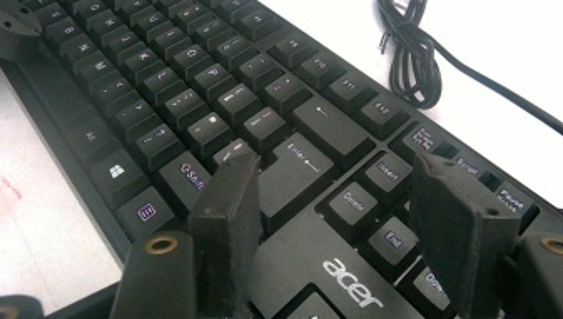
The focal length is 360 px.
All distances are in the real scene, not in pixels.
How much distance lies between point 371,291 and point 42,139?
16.8 centimetres

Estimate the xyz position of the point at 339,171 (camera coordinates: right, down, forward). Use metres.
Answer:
(0.023, 0.005, 0.141)

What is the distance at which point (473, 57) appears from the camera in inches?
7.88

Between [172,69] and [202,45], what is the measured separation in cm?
2.0

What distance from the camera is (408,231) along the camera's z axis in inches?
4.78

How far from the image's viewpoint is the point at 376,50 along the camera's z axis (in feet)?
0.678

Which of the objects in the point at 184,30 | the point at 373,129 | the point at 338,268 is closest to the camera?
the point at 338,268

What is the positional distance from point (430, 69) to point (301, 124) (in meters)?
0.068

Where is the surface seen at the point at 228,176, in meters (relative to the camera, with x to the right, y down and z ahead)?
(-0.012, 0.004, 0.087)

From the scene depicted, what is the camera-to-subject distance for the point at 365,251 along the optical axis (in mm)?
122

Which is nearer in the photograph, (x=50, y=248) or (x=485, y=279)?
(x=485, y=279)

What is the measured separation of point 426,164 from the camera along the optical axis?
0.086m

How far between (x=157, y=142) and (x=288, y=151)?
0.175ft

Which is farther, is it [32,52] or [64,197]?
[32,52]

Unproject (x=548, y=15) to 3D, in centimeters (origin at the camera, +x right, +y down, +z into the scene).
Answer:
(17.0, -9.1, 21.9)

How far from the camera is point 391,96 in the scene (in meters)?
0.156

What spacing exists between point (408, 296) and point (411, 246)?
1.6 cm

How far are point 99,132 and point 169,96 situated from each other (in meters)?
0.033

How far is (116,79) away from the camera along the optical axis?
174 mm

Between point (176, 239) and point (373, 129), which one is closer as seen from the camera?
point (176, 239)

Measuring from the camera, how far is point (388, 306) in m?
0.113

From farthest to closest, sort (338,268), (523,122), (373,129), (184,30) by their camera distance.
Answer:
1. (184,30)
2. (523,122)
3. (373,129)
4. (338,268)

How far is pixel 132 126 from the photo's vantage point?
157mm
